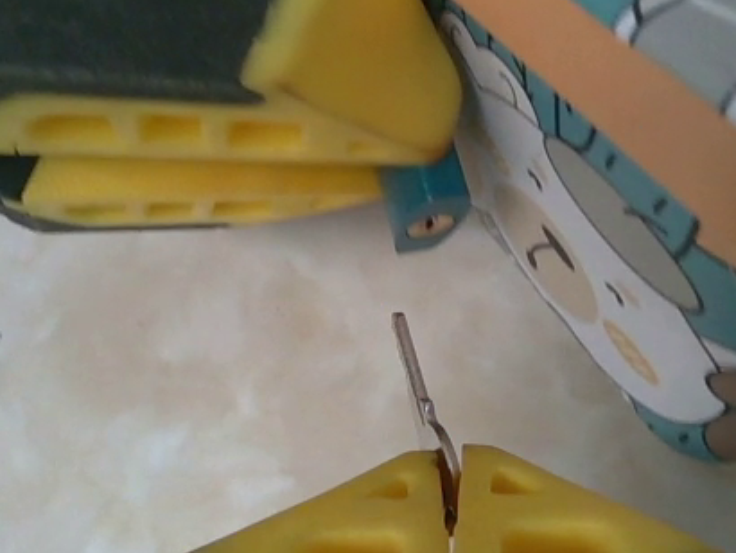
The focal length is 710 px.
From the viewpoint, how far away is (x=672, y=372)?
3.79 inches

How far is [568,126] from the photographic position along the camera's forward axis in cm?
8.6

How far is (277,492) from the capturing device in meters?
0.161

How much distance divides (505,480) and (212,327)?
0.389 feet

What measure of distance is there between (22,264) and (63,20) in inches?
6.55

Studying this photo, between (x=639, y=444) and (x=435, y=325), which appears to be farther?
(x=435, y=325)

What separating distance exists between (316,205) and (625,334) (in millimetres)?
60

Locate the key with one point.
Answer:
[417,368]

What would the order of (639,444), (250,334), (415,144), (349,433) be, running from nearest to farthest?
1. (415,144)
2. (639,444)
3. (349,433)
4. (250,334)

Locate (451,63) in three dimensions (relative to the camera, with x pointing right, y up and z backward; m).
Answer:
(0.013, 0.032, -0.104)

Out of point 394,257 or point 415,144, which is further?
point 394,257

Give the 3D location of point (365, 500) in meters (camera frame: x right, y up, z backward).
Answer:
(0.000, -0.024, -0.080)

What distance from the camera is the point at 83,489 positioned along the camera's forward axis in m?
0.178

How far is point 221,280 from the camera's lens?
0.193m

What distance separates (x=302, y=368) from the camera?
173mm

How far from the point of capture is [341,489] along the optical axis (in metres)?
0.083

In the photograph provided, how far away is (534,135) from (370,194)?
0.138 ft

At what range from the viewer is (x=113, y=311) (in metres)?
0.201
